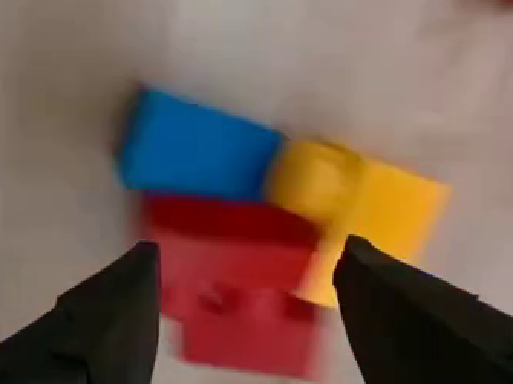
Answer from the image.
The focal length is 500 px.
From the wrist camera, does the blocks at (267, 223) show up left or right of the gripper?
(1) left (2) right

(2) right

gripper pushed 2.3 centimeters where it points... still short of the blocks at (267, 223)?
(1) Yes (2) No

(1) Yes

